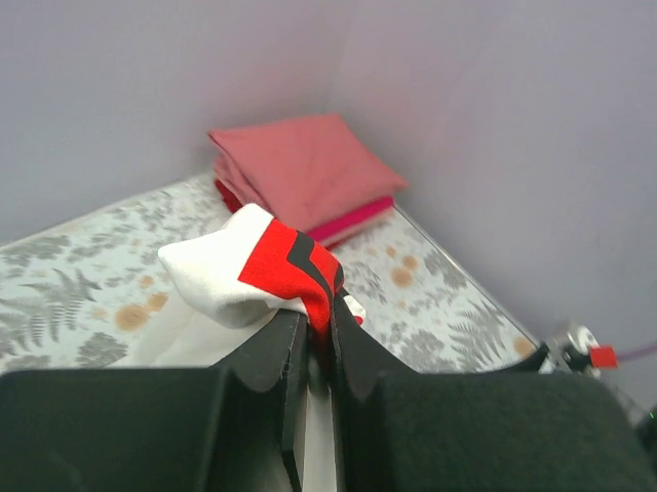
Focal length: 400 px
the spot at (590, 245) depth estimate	23.8 inches
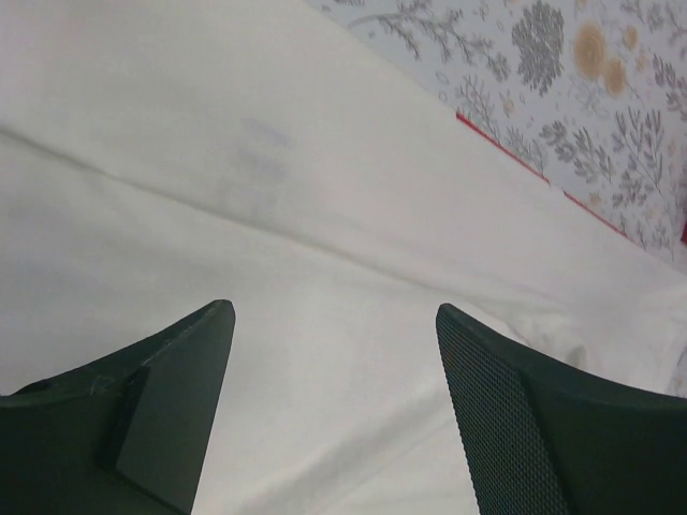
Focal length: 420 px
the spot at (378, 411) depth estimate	10.9 inches
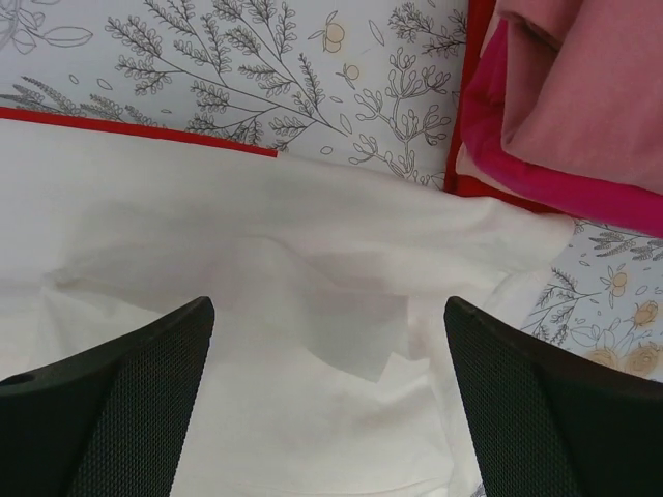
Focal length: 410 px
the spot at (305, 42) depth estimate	7.9 inches
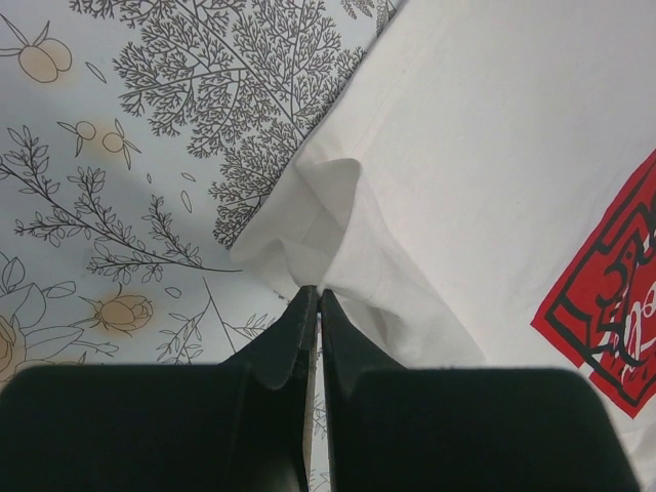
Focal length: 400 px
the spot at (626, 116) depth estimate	10.4 inches
